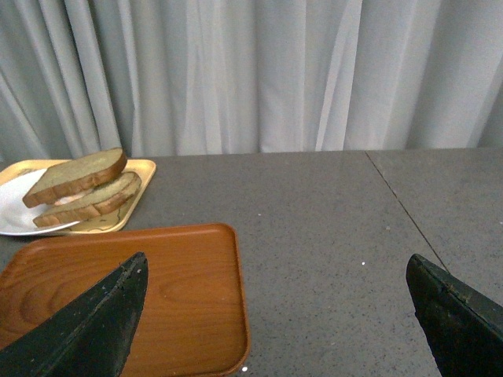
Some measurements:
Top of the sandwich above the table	0.09 m
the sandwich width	0.16 m
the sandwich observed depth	0.47 m
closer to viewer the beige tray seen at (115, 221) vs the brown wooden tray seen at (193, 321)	The brown wooden tray
